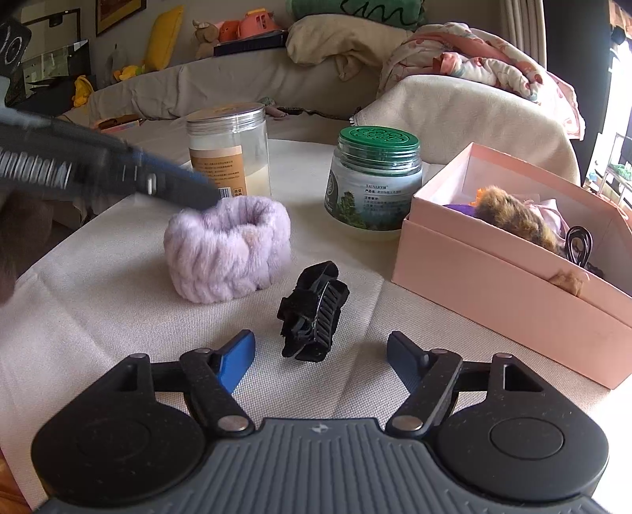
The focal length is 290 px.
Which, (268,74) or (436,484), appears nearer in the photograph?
(436,484)

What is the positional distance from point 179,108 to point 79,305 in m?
1.35

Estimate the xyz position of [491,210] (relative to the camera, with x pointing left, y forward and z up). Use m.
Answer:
(-0.108, 0.161, 0.035)

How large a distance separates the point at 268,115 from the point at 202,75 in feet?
1.60

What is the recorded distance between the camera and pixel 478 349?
0.15 meters

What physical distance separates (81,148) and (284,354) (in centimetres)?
12.3

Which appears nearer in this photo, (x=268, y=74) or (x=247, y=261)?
(x=247, y=261)

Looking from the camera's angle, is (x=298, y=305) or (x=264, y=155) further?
(x=264, y=155)

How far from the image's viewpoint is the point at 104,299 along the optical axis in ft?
0.61

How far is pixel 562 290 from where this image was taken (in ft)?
0.40

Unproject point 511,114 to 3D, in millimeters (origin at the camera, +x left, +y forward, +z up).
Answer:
(-250, 286, 198)

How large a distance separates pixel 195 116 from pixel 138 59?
1897 millimetres

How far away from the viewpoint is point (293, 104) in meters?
0.97

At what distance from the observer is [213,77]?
40.51 inches

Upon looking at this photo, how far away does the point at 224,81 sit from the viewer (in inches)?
40.15

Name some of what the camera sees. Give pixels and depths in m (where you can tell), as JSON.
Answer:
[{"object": "tan label", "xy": [229, 156], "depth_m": 0.224}, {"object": "green-lidded glass jar", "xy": [377, 178]}, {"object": "open pale pink cardboard box", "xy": [498, 285], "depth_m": 0.149}, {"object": "cream woven tablecloth", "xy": [99, 301], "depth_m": 0.183}]

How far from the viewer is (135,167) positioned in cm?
9.4

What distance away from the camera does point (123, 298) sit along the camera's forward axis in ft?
0.61
